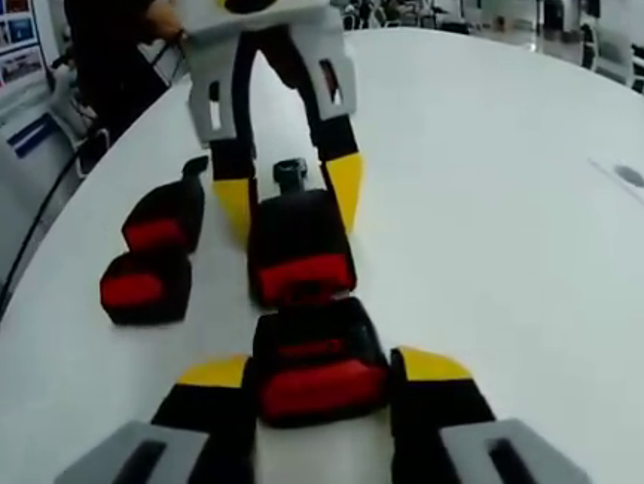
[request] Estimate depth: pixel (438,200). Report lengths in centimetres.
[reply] Roughly 20.8 centimetres
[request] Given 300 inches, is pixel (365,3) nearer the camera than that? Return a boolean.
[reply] True
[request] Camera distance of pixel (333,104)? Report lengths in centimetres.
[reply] Roughly 15.8 centimetres
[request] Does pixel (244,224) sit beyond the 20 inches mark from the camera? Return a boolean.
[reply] False
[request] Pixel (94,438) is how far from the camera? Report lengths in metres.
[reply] Roughly 0.102 metres
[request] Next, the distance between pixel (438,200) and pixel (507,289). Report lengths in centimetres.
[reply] Roughly 8.6 centimetres
